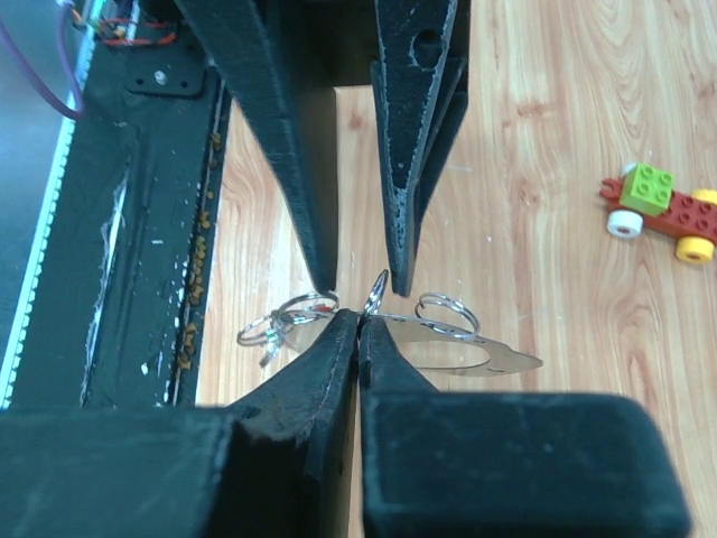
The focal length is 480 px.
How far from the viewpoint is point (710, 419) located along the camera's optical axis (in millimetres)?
379

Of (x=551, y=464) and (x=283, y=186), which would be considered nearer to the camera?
(x=551, y=464)

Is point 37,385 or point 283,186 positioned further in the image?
point 37,385

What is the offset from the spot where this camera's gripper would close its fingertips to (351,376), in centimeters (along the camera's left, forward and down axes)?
(0.2, -4.5, 0.6)

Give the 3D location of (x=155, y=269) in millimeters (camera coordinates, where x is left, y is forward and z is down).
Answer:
(169, 407, 0)

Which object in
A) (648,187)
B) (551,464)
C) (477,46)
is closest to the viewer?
(551,464)

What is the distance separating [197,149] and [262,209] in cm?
8.3

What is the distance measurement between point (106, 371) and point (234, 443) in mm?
399

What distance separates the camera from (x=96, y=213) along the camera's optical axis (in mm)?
415

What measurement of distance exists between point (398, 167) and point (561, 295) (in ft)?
1.054

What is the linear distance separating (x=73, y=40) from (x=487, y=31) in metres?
0.399

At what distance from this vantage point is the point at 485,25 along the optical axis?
47.4 cm

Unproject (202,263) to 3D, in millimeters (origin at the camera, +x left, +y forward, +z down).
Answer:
(132, 412, -4)

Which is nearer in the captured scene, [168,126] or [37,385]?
[37,385]

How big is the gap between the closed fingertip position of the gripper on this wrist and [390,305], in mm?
252

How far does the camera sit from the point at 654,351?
1.288ft

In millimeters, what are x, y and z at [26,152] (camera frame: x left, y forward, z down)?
(290, 429, -102)

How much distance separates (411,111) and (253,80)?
42 millimetres

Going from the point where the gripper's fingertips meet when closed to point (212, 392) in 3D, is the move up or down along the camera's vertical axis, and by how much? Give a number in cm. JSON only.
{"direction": "down", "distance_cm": 8.0}

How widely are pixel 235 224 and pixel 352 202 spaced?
10.2cm

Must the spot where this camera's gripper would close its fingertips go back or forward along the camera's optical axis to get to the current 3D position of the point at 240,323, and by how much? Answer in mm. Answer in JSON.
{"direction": "forward", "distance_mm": 247}

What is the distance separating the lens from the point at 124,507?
0.030 metres

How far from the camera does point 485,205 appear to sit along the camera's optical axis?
0.424 m

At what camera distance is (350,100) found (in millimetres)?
450

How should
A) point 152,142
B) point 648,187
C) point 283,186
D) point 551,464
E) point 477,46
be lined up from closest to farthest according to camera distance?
point 551,464
point 283,186
point 648,187
point 152,142
point 477,46

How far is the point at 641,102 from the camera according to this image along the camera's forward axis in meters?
0.454

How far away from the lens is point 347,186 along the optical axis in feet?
1.403
